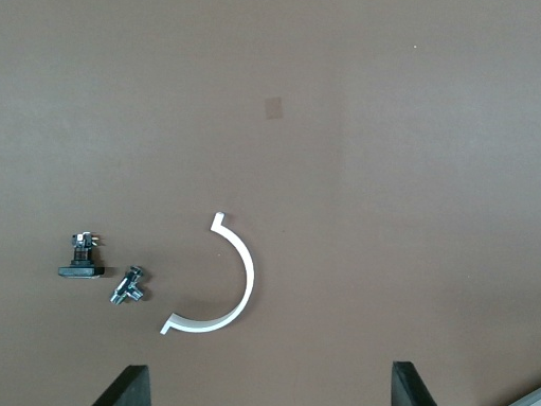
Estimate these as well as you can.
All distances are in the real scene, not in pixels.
**Please compute the straight-line distance between point x=356, y=183 and point x=183, y=335. No need to be exact.**
The 3D distance between point x=356, y=183 and point x=183, y=335 comes to 13 in.

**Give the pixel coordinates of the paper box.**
I can't tell, because I don't see any paper box.

**Camera-to-point x=31, y=164 range? No need to be exact.**
The depth at point x=31, y=164 is 24 in.

